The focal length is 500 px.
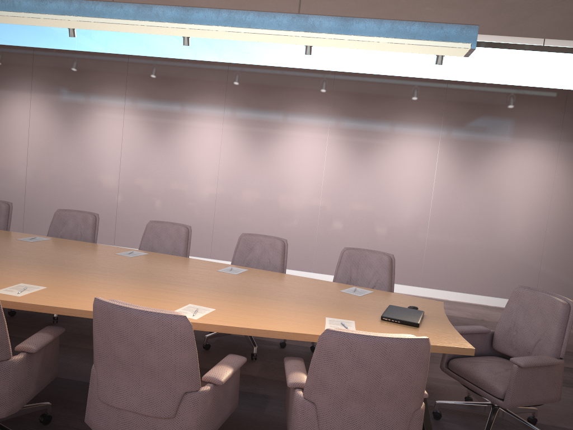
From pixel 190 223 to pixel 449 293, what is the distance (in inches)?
154

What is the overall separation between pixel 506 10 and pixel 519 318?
2.53 meters

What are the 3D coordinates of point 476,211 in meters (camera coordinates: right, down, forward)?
(2.64, -0.05, 6.90)

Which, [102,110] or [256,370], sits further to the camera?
[102,110]

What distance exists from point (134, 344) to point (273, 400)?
1.62 m

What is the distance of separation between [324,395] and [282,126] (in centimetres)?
547

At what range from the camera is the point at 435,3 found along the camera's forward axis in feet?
13.6

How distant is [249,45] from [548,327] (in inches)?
231

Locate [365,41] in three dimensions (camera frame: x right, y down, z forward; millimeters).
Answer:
(476, -1042, 2985)

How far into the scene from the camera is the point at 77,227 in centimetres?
492

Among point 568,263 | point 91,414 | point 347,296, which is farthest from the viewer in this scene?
point 568,263

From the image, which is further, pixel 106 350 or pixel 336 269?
pixel 336 269

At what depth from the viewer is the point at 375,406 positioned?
6.96 ft

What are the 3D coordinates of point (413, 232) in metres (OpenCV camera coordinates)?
(1.81, 0.24, 7.04)

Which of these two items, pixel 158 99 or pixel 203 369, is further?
pixel 158 99

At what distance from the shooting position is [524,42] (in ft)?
22.7

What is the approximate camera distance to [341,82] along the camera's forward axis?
703 centimetres

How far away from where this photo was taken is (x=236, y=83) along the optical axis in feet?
23.8

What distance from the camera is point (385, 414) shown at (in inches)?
84.0

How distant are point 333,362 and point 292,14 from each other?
6.81 feet

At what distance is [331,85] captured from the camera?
23.1 ft

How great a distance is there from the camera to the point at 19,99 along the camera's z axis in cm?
776

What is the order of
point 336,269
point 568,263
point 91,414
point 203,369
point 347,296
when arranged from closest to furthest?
point 91,414 < point 347,296 < point 203,369 < point 336,269 < point 568,263
